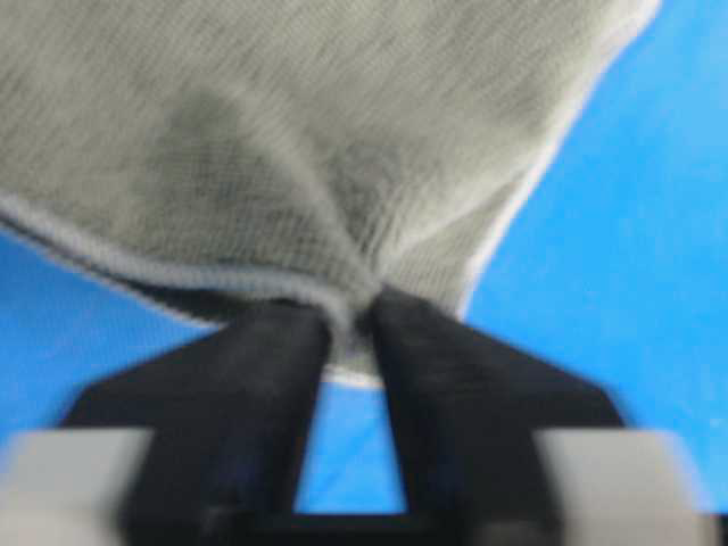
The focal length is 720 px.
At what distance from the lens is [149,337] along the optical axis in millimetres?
191

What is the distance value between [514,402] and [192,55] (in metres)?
0.122

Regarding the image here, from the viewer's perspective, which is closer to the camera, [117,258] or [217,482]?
[217,482]

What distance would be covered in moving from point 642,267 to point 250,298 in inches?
7.02

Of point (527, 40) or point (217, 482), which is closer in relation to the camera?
point (217, 482)

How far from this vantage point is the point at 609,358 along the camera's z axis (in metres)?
0.275

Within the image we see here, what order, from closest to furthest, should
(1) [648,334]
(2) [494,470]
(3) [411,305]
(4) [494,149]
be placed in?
(2) [494,470] → (3) [411,305] → (4) [494,149] → (1) [648,334]

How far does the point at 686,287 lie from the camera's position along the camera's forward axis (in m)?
0.290

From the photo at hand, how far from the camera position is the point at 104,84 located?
0.551 ft

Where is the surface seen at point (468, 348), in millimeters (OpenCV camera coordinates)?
(18, 12, 112)

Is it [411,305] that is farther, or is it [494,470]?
[411,305]

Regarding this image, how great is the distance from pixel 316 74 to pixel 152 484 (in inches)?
4.88

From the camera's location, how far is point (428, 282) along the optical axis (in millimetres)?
208

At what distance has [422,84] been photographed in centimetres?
19.3

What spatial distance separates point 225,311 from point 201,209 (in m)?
0.023

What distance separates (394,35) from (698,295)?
0.593 feet

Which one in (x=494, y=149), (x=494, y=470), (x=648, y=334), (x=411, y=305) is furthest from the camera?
(x=648, y=334)

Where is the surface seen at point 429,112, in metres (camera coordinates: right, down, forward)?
(0.021, -0.041, 0.191)

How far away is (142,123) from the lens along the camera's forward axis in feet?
0.560

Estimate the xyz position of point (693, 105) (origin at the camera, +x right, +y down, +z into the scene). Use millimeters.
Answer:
(127, -61, 268)

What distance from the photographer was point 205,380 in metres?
0.098

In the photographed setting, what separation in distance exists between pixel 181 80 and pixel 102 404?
10.2cm

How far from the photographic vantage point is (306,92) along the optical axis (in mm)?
183
